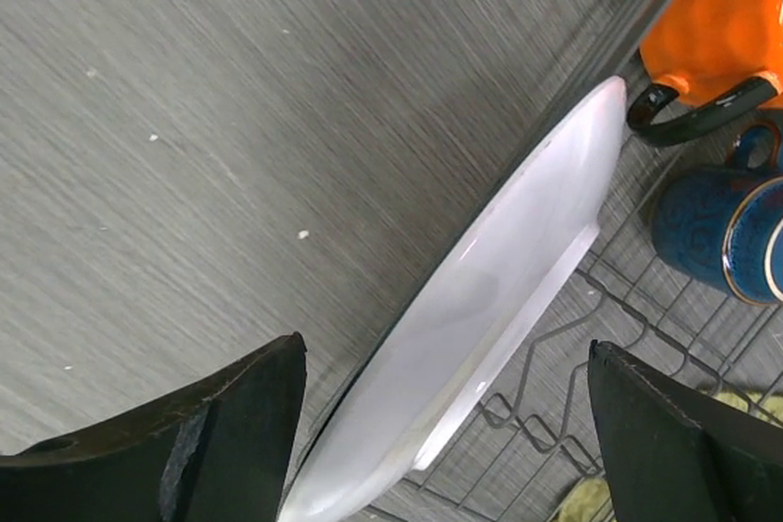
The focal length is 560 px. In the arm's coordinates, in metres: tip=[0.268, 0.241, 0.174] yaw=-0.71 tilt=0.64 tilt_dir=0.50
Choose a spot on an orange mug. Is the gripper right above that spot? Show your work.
Orange mug: at (779, 27)
Spot straight below the gripper: (445, 351)
Gap right in the image ≈ 0.136 m
Gap up in the image ≈ 0.095 m
Image right, in the arm's axes = (cos(yaw), sin(yaw)) = (cos(-0.71), sin(-0.71)) = (0.758, -0.652)
Image up, in the arm's axes = (-sin(yaw), cos(yaw)) = (0.652, 0.758)
Move = gap right × image right + gap up × image up = 0.136 × (0.758, -0.652) + 0.095 × (0.652, 0.758) = (0.165, -0.017) m
Goal = tip + move = (0.268, 0.241) + (0.165, -0.017) = (0.433, 0.224) m
Distance to move = √(0.165² + (-0.017)²) = 0.166 m
Lined up (within 0.02 m)? 0.166 ≥ 0.02, so no
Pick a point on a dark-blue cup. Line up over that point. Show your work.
Dark-blue cup: at (759, 232)
Spot straight below the gripper: (445, 351)
Gap right in the image ≈ 0.154 m
Gap up in the image ≈ 0.017 m
Image right, in the arm's axes = (cos(yaw), sin(yaw)) = (cos(-0.71), sin(-0.71)) = (0.758, -0.652)
Image up, in the arm's axes = (-sin(yaw), cos(yaw)) = (0.652, 0.758)
Move = gap right × image right + gap up × image up = 0.154 × (0.758, -0.652) + 0.017 × (0.652, 0.758) = (0.128, -0.088) m
Goal = tip + move = (0.268, 0.241) + (0.128, -0.088) = (0.396, 0.153) m
Distance to move = √(0.128² + (-0.088)²) = 0.155 m
Lined up already (within 0.02 m)? 0.155 ≥ 0.02, so no
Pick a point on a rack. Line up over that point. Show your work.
Rack: at (479, 511)
Spot straight below the gripper: (445, 351)
Gap right in the image ≈ 0.064 m
Gap up in the image ≈ -0.186 m
Image right, in the arm's axes = (cos(yaw), sin(yaw)) = (cos(-0.71), sin(-0.71)) = (0.758, -0.652)
Image up, in the arm's axes = (-sin(yaw), cos(yaw)) = (0.652, 0.758)
Move = gap right × image right + gap up × image up = 0.064 × (0.758, -0.652) + (-0.186) × (0.652, 0.758) = (-0.073, -0.183) m
Goal = tip + move = (0.268, 0.241) + (-0.073, -0.183) = (0.195, 0.058) m
Distance to move = √((-0.073)² + (-0.183)²) = 0.197 m
Lined up already (within 0.02 m)? 0.197 ≥ 0.02, so no
